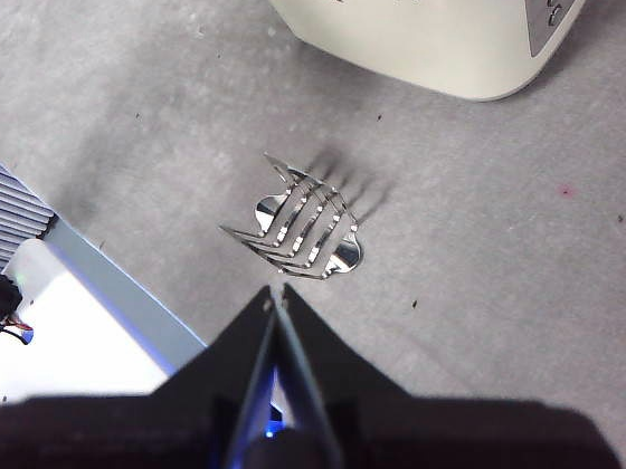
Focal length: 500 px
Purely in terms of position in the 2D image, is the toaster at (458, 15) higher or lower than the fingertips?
Higher.

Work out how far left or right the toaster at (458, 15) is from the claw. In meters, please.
Right 0.106 meters.

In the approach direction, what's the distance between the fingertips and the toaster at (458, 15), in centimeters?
21.2 centimeters.

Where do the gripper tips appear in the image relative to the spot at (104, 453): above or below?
Above.

